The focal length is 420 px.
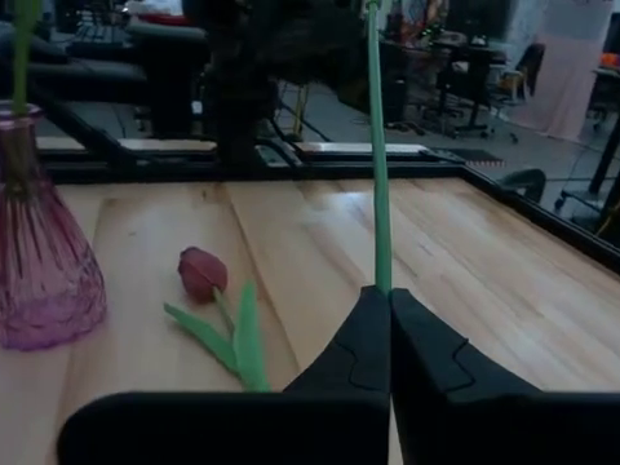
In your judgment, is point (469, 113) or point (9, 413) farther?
point (469, 113)

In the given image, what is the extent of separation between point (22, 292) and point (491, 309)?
34.4 centimetres

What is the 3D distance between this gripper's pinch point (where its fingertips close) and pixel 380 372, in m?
0.046

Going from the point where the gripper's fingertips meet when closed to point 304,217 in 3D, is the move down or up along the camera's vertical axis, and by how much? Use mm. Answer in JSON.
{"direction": "up", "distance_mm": 36}

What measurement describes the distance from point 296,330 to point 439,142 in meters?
4.097

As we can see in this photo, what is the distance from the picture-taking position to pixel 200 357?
0.927ft

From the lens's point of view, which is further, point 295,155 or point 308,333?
point 295,155

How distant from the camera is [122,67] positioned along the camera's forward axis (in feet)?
2.756

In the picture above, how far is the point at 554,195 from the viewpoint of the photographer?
119.84 inches

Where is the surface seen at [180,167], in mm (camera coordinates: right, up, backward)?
(-158, 80, -534)

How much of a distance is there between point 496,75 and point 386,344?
5.133 meters

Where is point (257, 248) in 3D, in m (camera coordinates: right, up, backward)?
(-0.049, -0.016, -0.414)

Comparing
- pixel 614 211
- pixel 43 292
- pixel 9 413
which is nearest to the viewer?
pixel 9 413

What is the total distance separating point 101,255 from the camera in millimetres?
378

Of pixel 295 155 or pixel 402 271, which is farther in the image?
pixel 295 155

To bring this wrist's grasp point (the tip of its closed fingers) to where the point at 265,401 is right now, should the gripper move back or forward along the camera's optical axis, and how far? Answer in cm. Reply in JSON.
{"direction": "back", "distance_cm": 7.2}

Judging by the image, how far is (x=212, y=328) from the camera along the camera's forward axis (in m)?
0.297

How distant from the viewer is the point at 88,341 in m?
0.287

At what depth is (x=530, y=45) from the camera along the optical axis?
173.39 inches

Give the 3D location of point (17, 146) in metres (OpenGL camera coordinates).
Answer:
(-0.158, 0.047, -0.242)

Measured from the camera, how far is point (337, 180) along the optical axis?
1.991 feet

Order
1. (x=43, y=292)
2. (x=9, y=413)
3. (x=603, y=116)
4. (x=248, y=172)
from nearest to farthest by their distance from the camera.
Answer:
(x=9, y=413), (x=43, y=292), (x=248, y=172), (x=603, y=116)

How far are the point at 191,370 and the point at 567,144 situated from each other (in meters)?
5.299

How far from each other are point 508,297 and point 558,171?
3.969 meters

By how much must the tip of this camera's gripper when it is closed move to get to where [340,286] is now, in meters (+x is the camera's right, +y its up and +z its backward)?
(0.007, -0.028, -0.262)

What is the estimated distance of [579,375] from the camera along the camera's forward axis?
0.291 meters

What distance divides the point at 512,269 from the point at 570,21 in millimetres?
5022
